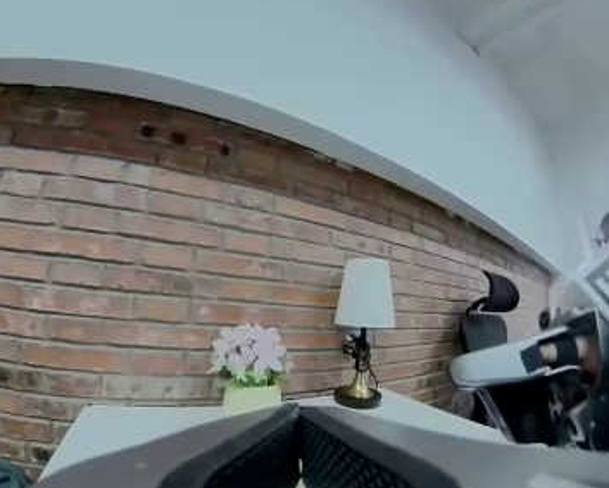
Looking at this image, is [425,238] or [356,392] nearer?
[356,392]

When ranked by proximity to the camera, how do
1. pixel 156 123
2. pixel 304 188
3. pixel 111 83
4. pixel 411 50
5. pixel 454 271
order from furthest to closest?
1. pixel 454 271
2. pixel 411 50
3. pixel 304 188
4. pixel 156 123
5. pixel 111 83

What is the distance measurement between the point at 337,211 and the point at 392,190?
0.930 feet

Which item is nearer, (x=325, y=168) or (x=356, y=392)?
(x=356, y=392)

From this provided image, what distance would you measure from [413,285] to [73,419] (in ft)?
3.540

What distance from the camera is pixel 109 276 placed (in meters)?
0.466

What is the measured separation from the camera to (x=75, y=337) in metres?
0.405

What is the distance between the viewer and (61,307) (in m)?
0.402

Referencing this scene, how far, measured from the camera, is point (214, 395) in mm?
523

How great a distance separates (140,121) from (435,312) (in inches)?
46.06

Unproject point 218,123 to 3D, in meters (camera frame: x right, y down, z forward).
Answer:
(-0.223, -0.324, 0.649)

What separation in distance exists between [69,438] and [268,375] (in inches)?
15.59

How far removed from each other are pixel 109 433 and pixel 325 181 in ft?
2.650

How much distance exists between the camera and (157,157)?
56.0 centimetres

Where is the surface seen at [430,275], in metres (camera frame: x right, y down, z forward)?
(0.502, 0.115, 0.984)

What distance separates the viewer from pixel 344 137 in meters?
0.661

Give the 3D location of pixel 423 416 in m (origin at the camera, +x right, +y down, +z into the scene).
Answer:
(0.296, 0.409, 0.522)

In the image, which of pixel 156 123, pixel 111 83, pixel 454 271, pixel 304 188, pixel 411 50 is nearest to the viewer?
pixel 111 83

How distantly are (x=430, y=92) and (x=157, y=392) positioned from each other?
1.309 metres

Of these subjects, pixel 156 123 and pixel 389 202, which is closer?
pixel 156 123

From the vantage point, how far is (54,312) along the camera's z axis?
1.288 ft

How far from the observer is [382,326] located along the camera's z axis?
61.0 centimetres

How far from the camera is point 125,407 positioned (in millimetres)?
415
